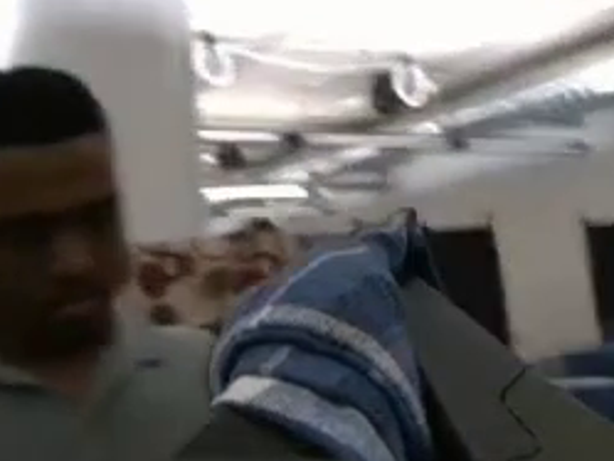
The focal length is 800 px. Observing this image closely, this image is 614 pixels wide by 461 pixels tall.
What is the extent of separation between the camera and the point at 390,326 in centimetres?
8.6

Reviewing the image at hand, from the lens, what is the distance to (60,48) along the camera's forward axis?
3079 millimetres

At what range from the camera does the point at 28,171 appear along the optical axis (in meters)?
0.704

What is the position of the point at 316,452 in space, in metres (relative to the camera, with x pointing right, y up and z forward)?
(0.001, -0.016, 0.061)

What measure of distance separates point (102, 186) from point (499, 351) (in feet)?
2.266

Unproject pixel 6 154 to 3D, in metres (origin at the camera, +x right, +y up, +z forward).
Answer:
(-0.268, 0.068, 0.706)

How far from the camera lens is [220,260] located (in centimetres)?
256.5

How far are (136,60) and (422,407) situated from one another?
3209 millimetres

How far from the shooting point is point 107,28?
311.6 cm

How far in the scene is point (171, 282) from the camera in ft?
8.298

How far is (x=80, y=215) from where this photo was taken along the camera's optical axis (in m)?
0.727

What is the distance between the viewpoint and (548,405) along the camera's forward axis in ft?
0.227

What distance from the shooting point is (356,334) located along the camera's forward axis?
8.3 cm

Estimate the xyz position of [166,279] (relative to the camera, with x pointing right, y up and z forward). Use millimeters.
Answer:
(-440, -151, 2529)

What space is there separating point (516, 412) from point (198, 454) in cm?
2.6

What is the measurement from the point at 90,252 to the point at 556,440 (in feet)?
2.311
